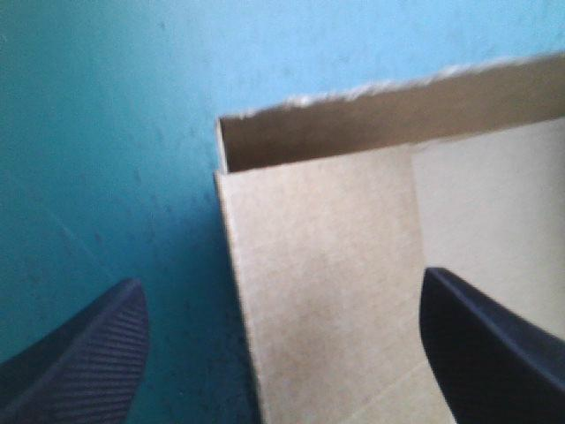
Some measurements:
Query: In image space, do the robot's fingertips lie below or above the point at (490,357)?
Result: above
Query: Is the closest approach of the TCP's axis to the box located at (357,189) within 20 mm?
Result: nope
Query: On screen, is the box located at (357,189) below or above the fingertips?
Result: above
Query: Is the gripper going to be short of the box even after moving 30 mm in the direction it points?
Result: yep
